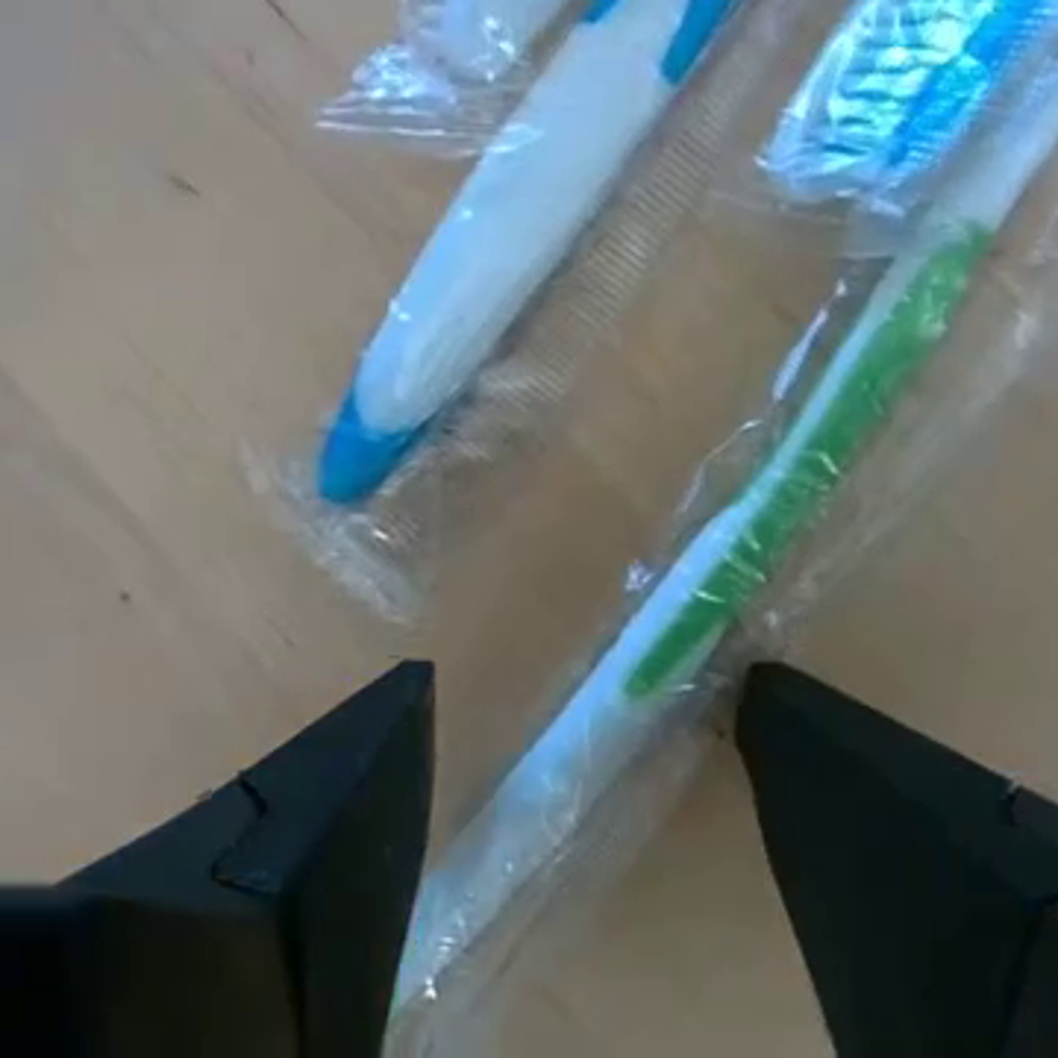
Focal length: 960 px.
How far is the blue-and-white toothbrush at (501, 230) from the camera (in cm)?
9.6
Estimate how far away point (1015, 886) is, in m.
0.06
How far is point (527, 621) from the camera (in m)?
0.10
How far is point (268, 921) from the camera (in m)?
0.05
